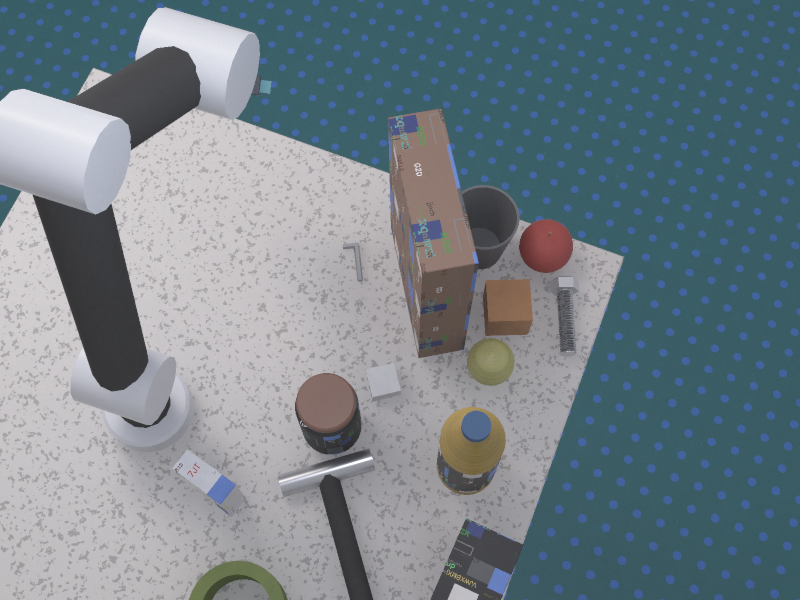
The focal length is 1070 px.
The estimated depth of the hammer at pixel x=337, y=510 from the camera is 4.0 feet.
Of the spot at pixel x=566, y=413 and the box at pixel x=431, y=232, the more distant from the viewpoint is the spot at pixel x=566, y=413.
Comparing how far the jar at pixel x=328, y=413 and the spot at pixel x=746, y=382 are from the camera, the farther is the spot at pixel x=746, y=382.
The range from the camera to the block at pixel x=383, y=382 is 4.2 feet.
The 3D distance between the spot at pixel x=746, y=382 and the hammer at pixel x=337, y=510 comes to 4.4 feet.
The direct distance between the block at pixel x=383, y=382 and the jar at pixel x=328, y=413 works out to 0.4 feet.
The camera sees the spot at pixel x=108, y=345 at a depth of 3.4 feet.
